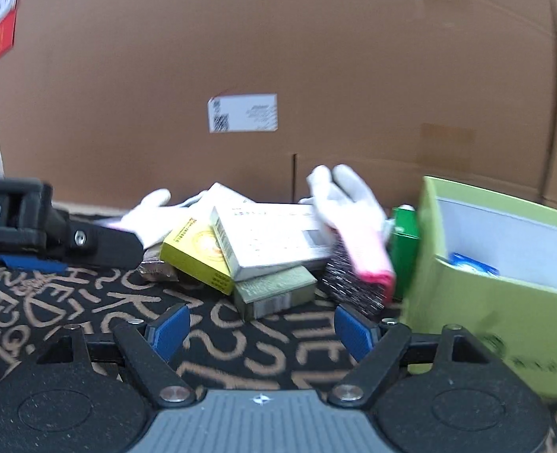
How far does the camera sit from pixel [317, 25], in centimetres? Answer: About 26.0 cm
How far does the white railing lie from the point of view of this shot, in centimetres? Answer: I'd need a view that shows the white railing, and this one doesn't.
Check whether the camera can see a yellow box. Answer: Yep
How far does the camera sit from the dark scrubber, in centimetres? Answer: About 22.0 cm
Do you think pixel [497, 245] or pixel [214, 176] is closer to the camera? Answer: Pixel [497, 245]
